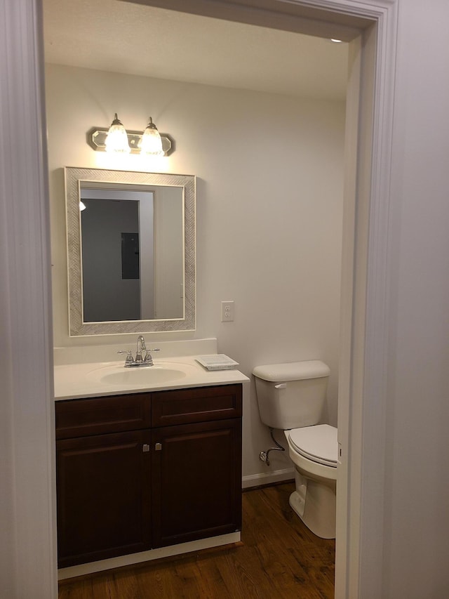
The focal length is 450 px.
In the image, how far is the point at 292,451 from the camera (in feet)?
8.07

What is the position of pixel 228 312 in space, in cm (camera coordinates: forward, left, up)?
(275, -2, -8)

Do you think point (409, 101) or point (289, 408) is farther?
point (289, 408)

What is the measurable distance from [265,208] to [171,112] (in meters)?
0.77

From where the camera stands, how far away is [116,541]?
81.8 inches

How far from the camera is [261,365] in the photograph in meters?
2.86

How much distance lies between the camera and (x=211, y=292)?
2.70m

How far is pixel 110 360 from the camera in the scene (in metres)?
2.47

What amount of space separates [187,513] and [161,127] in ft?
6.60

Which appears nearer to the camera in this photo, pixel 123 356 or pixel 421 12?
pixel 421 12

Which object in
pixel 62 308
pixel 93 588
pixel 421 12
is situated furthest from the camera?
pixel 62 308

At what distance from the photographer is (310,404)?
2.76m

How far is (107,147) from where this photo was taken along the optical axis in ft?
7.84

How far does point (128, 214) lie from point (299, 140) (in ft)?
3.86

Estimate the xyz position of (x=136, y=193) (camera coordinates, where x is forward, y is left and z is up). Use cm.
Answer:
(249, 48, 58)

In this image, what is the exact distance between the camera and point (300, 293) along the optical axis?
2924mm

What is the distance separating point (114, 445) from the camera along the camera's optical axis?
204cm

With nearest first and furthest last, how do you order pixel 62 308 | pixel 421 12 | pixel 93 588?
pixel 421 12, pixel 93 588, pixel 62 308

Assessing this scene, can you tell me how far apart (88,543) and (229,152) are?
216cm

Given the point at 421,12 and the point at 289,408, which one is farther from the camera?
the point at 289,408

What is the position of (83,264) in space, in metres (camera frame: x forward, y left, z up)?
(2.42, 0.75, 0.19)

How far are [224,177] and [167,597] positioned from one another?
2.14 metres

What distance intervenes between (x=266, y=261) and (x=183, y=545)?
5.33 ft
